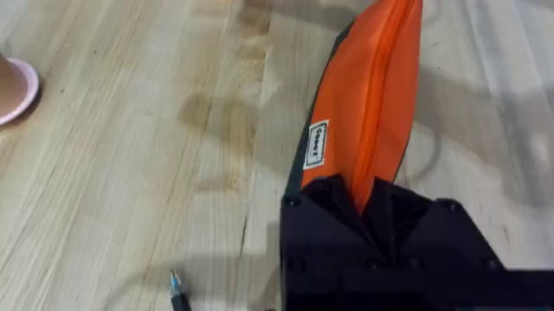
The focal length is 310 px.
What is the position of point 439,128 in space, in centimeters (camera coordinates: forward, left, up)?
(29.5, -15.4, 2.9)

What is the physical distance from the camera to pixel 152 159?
277 millimetres

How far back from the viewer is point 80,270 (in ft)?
0.777

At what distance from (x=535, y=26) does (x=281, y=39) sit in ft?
0.941

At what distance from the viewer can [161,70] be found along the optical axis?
0.318 m

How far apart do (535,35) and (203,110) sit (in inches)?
14.55

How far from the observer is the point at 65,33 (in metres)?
0.338

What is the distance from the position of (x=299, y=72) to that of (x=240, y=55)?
64 millimetres

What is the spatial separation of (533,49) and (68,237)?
484 millimetres

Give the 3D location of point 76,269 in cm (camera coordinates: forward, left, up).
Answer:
(23.7, 14.9, -8.3)

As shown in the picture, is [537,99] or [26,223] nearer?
[26,223]

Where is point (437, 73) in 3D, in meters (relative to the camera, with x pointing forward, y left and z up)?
(0.323, -0.167, 0.087)

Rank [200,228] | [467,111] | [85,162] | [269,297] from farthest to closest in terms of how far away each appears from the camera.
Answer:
[467,111] → [85,162] → [200,228] → [269,297]

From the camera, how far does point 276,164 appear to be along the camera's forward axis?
0.276 m

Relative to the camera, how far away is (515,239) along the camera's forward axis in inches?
9.92

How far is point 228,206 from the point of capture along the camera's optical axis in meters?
0.259

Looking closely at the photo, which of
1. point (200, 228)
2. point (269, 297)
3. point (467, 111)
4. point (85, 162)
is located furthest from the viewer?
point (467, 111)

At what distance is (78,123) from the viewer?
0.954 feet

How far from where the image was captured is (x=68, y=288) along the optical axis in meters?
0.232

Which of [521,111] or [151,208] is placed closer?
[151,208]

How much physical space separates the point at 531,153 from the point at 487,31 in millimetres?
151

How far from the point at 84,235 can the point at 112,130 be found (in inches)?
3.77

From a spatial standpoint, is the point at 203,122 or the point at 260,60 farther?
the point at 260,60
